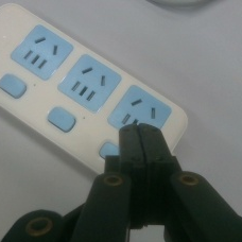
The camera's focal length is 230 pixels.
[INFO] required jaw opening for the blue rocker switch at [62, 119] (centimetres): 1.3
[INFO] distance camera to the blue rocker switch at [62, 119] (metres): 0.155
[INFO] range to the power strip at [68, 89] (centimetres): 16.1
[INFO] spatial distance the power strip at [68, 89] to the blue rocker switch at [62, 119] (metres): 0.022
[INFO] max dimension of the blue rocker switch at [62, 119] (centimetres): 1.8
